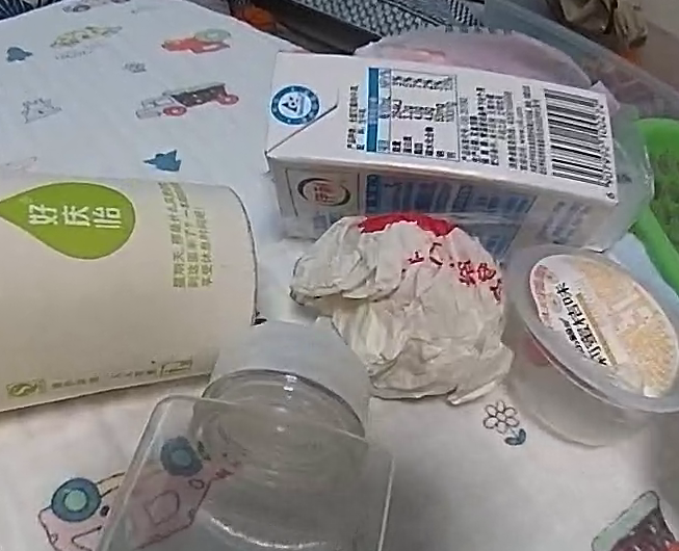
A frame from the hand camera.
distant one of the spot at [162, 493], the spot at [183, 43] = spot at [183, 43]
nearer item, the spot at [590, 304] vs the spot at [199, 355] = spot at [199, 355]
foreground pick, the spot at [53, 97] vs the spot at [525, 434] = spot at [525, 434]
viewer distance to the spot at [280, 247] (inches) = 9.2
